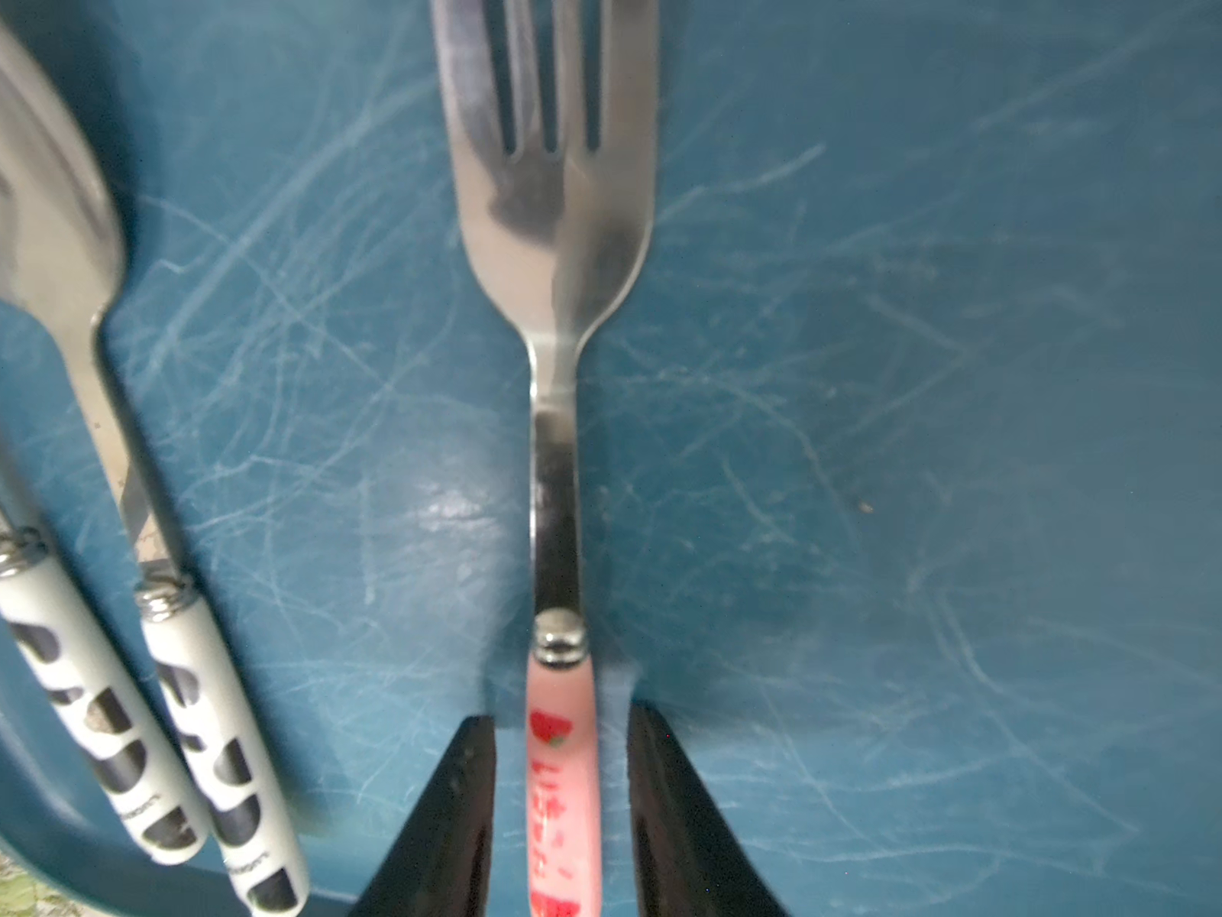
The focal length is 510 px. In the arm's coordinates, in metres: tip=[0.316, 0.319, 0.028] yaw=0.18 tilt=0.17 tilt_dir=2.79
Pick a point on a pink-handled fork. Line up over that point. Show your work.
Pink-handled fork: at (557, 238)
Going straight down, the gripper lands at: (558, 744)
Gap right in the picture ≈ -0.001 m
Gap up in the picture ≈ 0.082 m
Picture right, in the arm's axes = (cos(yaw), sin(yaw)) = (cos(0.18), sin(0.18)) = (0.984, 0.179)
Picture up, in the arm's axes = (-sin(yaw), cos(yaw)) = (-0.179, 0.984)
Move = gap right × picture right + gap up × picture up = -0.001 × (0.984, 0.179) + 0.082 × (-0.179, 0.984) = (-0.016, 0.081) m
New position = tip + move = (0.316, 0.319) + (-0.016, 0.081) = (0.300, 0.400) m
Length of the move = √((-0.016)² + 0.081²) = 0.083 m
Already lined up (within 0.02 m)? 0.083 ≥ 0.02, so no
